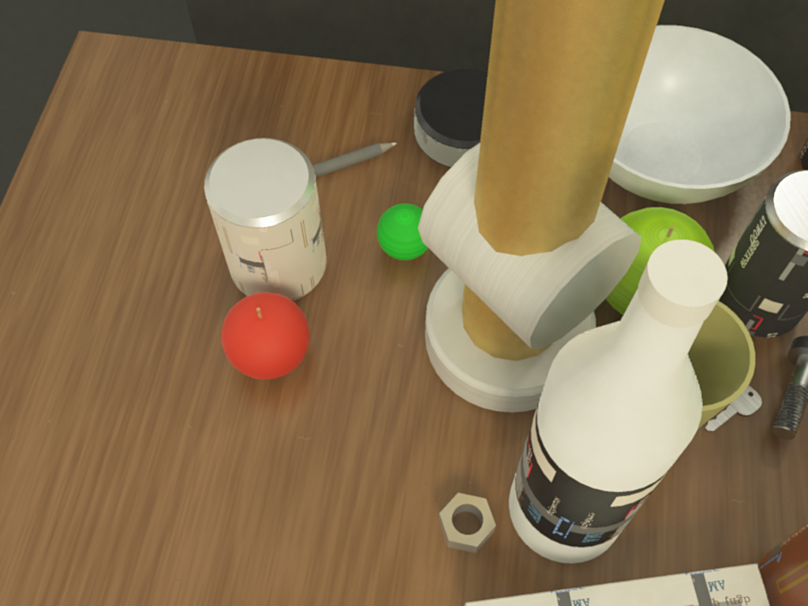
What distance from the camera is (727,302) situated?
2.177ft

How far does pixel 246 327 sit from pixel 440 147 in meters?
0.226

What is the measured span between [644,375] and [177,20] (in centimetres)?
182.0

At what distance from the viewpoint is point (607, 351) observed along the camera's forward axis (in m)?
0.407

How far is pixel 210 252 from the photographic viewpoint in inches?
27.94

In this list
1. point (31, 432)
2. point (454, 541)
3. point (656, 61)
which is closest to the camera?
point (454, 541)

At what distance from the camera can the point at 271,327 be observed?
0.615 metres

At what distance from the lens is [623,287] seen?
63.2cm

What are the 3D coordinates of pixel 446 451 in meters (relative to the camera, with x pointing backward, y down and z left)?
(-0.630, 0.103, -0.029)

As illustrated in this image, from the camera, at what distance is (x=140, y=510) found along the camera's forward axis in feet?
2.001

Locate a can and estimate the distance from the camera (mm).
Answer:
[267,217], 593 mm

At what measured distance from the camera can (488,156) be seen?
46.4cm

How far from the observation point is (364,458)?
0.628 m

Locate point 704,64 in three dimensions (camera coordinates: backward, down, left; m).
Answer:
(-0.752, -0.197, -0.247)

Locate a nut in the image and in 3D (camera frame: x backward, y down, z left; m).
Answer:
(473, 507), at (-0.599, 0.134, -0.045)

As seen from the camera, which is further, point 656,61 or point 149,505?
point 656,61

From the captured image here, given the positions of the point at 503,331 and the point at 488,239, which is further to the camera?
the point at 503,331

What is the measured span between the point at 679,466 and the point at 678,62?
341 millimetres

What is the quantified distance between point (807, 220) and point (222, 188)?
37.7 cm
